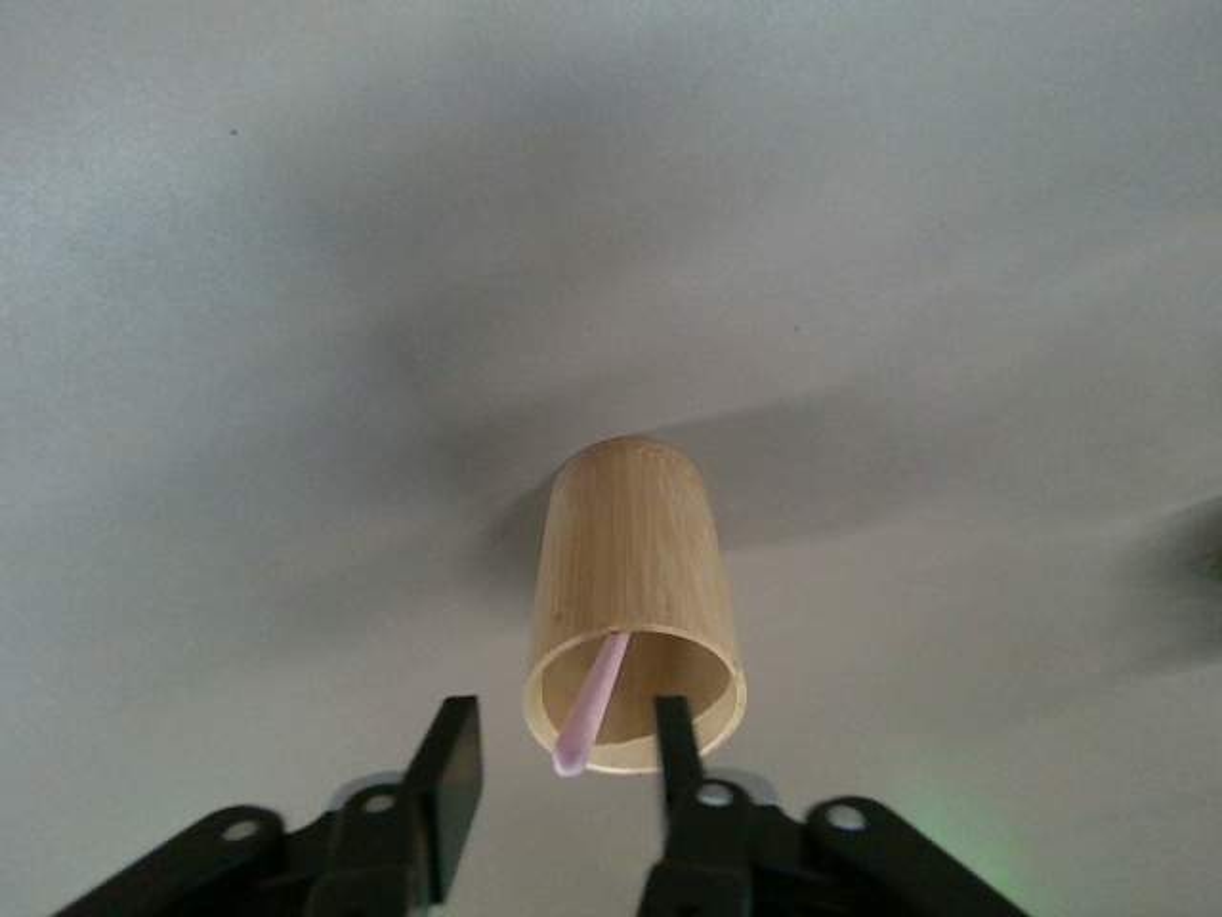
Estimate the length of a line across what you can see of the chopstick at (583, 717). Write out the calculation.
True span ~ 5.5 cm
Endpoints: (563, 775), (613, 631)
Span in pixels = sqrt((613 - 563)**2 + (775 - 631)**2) = 152 px
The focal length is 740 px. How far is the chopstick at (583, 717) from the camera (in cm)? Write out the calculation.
Distance = focal length * true span / span in pixels = 740 * 5.5 / 152 = 26.8 cm
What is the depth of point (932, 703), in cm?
45.8
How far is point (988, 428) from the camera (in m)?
0.354
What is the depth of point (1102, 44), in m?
0.268
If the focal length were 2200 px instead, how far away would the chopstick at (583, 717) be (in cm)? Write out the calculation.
Distance = focal length * true span / span in pixels = 2200 * 5.5 / 152 = 79.6 cm
